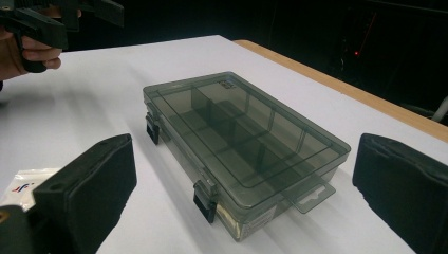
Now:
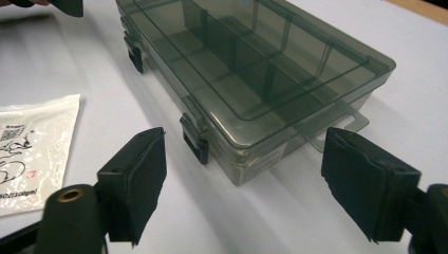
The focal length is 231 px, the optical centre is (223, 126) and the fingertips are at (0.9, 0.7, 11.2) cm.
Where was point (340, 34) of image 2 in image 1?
[311, 123]
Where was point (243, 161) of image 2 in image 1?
[244, 219]
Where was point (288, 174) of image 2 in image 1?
[278, 232]
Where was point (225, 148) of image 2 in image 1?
[231, 208]
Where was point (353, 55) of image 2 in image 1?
[322, 139]
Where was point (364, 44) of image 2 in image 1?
[328, 132]
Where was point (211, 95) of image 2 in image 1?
[218, 164]
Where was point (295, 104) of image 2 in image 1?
[281, 176]
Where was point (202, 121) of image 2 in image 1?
[214, 187]
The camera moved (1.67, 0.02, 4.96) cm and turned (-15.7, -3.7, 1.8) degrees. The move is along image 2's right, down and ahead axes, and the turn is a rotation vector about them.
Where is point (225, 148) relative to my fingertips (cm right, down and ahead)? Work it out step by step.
Same point in image 1: (231, 208)
Lens distortion: small
Corrected for the turn = (231, 208) rotated by (15.7, 3.7, -1.8) degrees = (247, 141)
Parallax in x = 247 − 225 = 22 px
Pixels from centre = 247 − 223 = 24 px
Depth = (focal length × move right − pixels from centre × move ahead) / parallax = (231 × 1.67 − 24 × 4.96) / 22 = (385.77 − 119.04) / 22 = 266.73 / 22 = 12.1 cm
Right of the camera = (x − centre x) × depth / focal length = (225 − 223) × 12.1 / 231 = 0.1 cm
Down from the camera = (y − centre y) × depth / focal length = (148 − 126) × 12.1 / 231 = 1.2 cm
From the fingertips = (right, down, depth) − fingertips = (0.1, 1.2, 12.1) − (0.9, 0.7, 11.2) = (-0.8, 0.5, 0.9) cm
Is that point where the fingertips would close? maybe
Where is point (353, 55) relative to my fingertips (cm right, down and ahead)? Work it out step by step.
Same point in image 1: (322, 139)
Lens distortion: small
Corrected for the turn = (322, 139) rotated by (15.7, 3.7, -1.8) degrees = (342, 71)
Parallax in y = 71 − 55 = 16 px
Pixels from centre = 71 − 126 = -55 px
Depth = (focal length × move down − pixels from centre × move ahead) / parallax = (231 × 0.02 − (-55) × 4.96) / 16 = (4.62 − (-272.8)) / 16 = 277.42 / 16 = 17.3 cm
Right of the camera = (x − centre x) × depth / focal length = (353 − 223) × 17.3 / 231 = 9.7 cm
Down from the camera = (y − centre y) × depth / focal length = (55 − 126) × 17.3 / 231 = -5.3 cm
From the fingertips = (right, down, depth) − fingertips = (9.7, -5.3, 17.3) − (0.9, 0.7, 11.2) = (8.8, -6.0, 6.1) cm
Is that point where the fingertips would close? no
